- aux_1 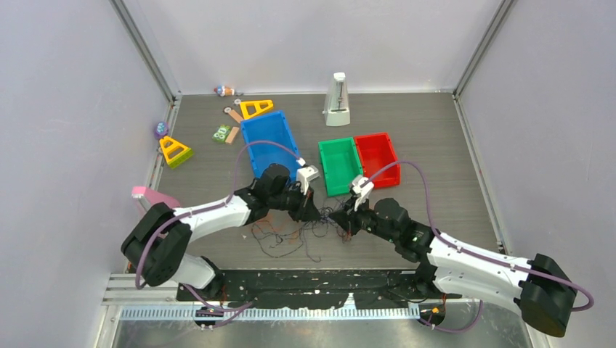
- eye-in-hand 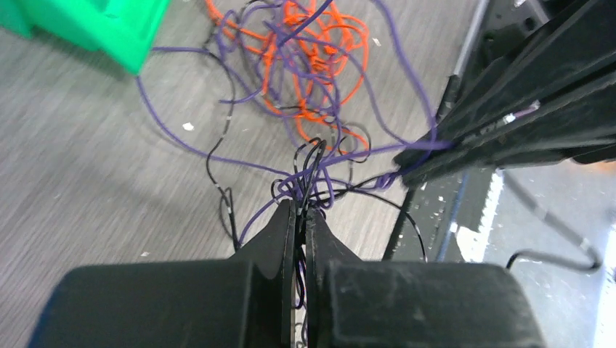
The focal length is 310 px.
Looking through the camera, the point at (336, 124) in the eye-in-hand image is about 25.5 cm away.
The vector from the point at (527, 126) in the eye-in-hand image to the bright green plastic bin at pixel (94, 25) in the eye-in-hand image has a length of 16.7 cm.
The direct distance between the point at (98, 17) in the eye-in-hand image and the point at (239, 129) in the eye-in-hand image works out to 10.1 cm.
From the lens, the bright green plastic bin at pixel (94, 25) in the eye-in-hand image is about 12.8 cm away.
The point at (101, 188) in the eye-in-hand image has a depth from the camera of 17.2 cm.
